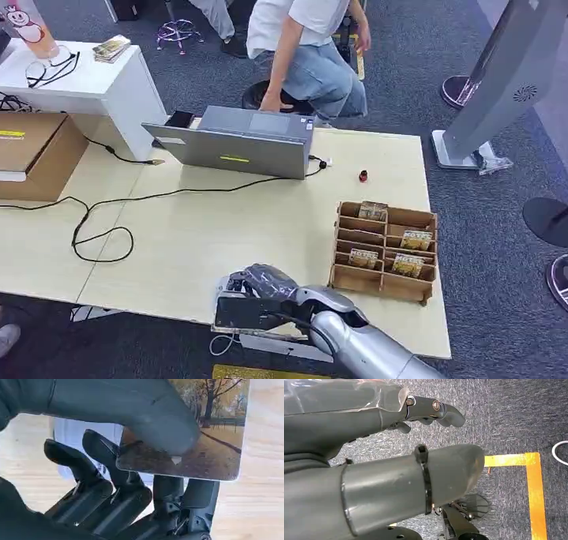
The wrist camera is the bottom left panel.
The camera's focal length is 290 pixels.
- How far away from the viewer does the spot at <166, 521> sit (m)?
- Around 0.125 meters
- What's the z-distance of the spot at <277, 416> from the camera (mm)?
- Around 231 millimeters
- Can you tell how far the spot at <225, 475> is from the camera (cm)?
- Around 11.3 centimeters
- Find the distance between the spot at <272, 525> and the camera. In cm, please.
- Around 29.3 centimeters
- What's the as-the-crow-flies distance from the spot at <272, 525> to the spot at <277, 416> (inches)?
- Around 5.1 inches
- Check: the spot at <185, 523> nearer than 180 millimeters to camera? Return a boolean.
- True
